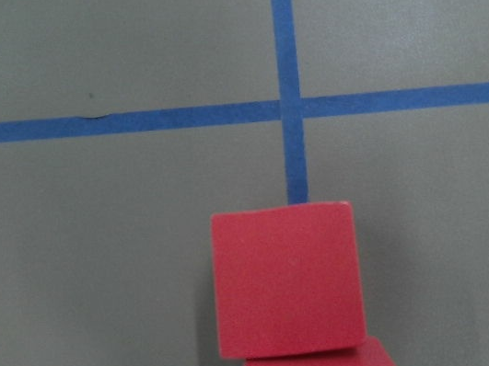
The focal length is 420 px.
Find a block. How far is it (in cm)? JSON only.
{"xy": [288, 285], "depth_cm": 14.7}
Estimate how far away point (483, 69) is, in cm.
20.2
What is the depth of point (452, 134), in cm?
19.9
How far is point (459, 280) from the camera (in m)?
0.19
